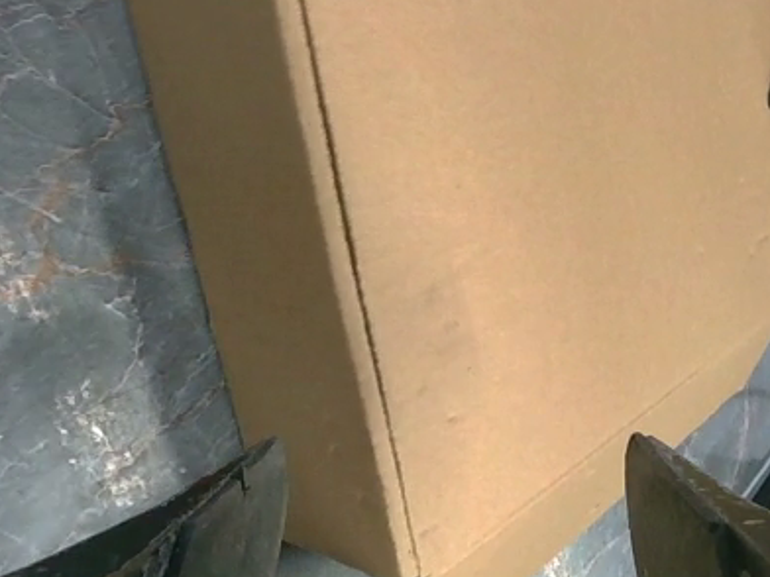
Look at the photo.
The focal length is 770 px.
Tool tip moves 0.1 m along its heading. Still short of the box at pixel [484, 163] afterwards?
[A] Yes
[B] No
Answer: [B] No
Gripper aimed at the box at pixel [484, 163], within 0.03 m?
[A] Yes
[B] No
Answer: [A] Yes
